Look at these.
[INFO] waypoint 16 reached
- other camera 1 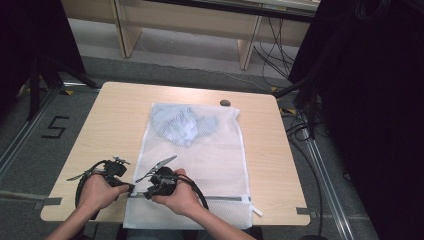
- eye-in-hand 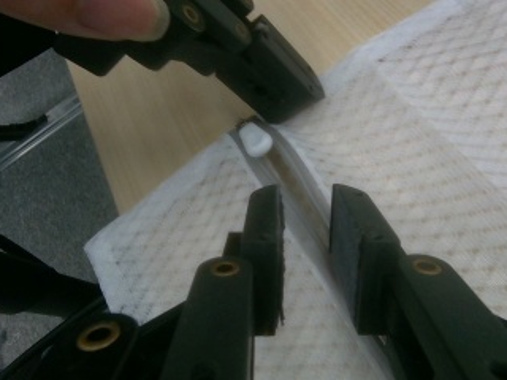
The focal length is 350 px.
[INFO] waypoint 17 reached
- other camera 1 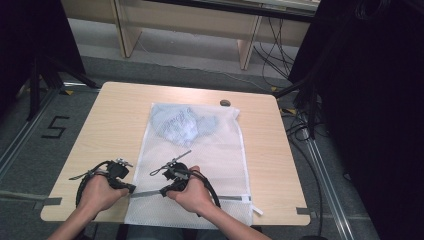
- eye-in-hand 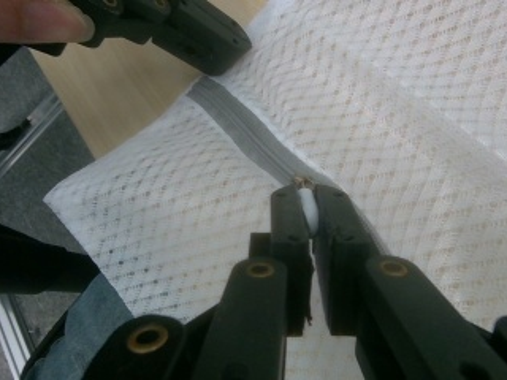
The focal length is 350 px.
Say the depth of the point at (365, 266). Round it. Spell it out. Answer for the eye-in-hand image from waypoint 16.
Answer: seven centimetres
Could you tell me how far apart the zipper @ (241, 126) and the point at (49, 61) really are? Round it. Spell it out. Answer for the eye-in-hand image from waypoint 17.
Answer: fifteen centimetres
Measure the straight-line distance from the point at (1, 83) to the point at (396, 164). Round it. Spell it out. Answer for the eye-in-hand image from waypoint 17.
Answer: one hundred fifty-nine centimetres
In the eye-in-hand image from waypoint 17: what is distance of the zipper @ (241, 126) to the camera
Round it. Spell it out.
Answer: seventeen centimetres
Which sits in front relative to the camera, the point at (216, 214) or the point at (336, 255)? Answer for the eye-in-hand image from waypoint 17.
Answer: the point at (336, 255)
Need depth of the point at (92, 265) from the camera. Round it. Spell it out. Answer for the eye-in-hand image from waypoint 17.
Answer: forty-one centimetres
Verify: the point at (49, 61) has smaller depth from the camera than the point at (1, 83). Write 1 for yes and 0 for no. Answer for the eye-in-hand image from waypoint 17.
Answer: 1
